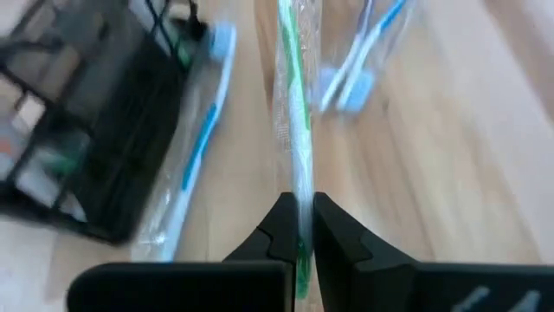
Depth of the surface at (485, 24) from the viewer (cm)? 20.7
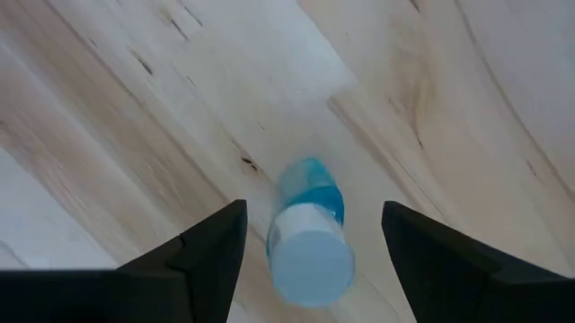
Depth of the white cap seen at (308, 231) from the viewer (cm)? 7.3
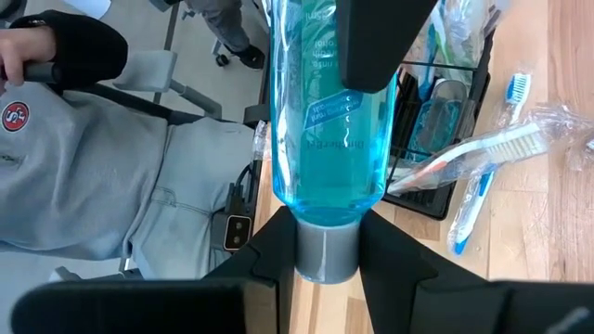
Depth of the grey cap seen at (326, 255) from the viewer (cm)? 9.1
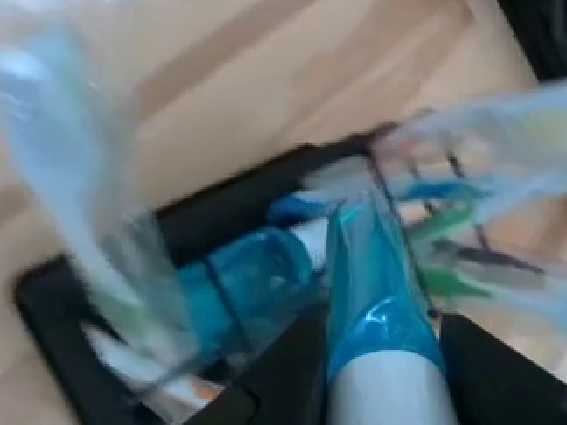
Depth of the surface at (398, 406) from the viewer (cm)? 7.9
